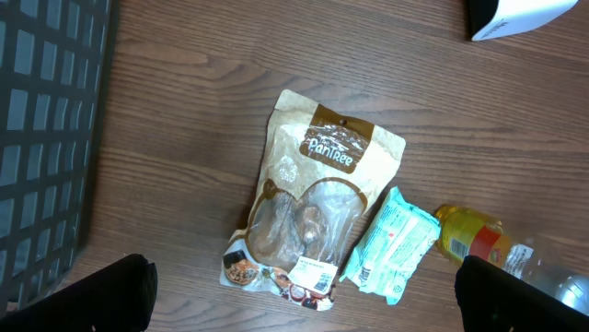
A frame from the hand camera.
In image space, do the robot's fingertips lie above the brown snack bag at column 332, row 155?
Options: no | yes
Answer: no
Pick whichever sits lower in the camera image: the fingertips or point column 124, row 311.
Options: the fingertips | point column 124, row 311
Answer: point column 124, row 311
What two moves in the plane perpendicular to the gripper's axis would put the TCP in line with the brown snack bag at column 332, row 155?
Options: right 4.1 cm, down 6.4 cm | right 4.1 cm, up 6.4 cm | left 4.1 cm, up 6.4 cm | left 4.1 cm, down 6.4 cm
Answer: right 4.1 cm, down 6.4 cm
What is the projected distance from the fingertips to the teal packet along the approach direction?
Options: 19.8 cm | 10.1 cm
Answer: 19.8 cm
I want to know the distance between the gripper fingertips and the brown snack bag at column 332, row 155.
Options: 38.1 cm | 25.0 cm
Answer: 25.0 cm
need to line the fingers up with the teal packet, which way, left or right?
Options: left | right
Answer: right
